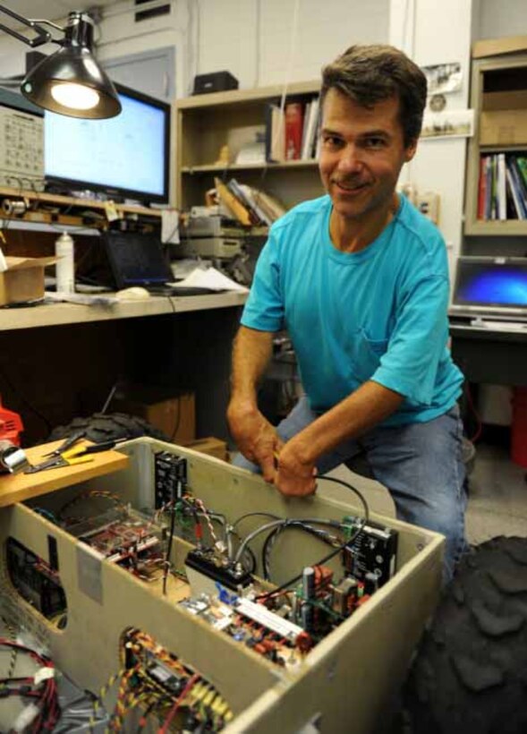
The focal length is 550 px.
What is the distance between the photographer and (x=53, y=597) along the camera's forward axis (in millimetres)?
976

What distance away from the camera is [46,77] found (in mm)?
1237

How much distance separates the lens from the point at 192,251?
272cm

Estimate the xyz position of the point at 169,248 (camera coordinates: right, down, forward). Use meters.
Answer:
(-0.46, -0.58, 2.72)

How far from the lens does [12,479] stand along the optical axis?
96 cm

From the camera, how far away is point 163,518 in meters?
1.19

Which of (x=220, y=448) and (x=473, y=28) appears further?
(x=473, y=28)

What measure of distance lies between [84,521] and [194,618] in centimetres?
65

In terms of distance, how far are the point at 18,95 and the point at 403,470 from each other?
165cm

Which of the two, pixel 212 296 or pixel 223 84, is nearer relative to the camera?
pixel 212 296

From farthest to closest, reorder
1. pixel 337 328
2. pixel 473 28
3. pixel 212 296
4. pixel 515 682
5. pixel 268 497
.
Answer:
pixel 473 28 → pixel 212 296 → pixel 337 328 → pixel 268 497 → pixel 515 682

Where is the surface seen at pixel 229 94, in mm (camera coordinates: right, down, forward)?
(-206, -1654, 3369)

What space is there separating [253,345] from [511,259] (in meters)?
1.87

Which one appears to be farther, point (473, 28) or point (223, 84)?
point (223, 84)

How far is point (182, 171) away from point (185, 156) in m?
0.13

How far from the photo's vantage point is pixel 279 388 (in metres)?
2.93

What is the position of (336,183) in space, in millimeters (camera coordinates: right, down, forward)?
(151, -377, 1145)

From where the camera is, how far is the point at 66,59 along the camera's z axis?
123 cm

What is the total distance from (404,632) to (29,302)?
49.4 inches

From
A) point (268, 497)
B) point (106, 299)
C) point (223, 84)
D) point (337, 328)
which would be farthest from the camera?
point (223, 84)

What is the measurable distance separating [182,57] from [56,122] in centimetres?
242

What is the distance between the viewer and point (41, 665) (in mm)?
855

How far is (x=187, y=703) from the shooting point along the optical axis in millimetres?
617
